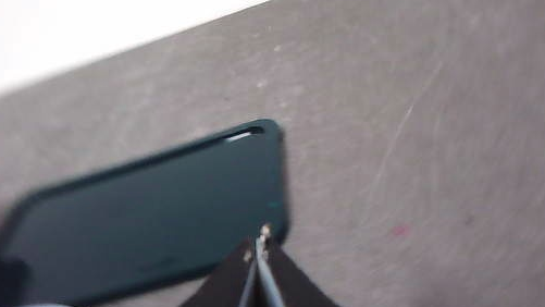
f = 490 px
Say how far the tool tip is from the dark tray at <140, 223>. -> 26.4 centimeters.
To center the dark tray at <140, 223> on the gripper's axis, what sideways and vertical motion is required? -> Left by 8.8 centimeters, down by 11.0 centimeters.
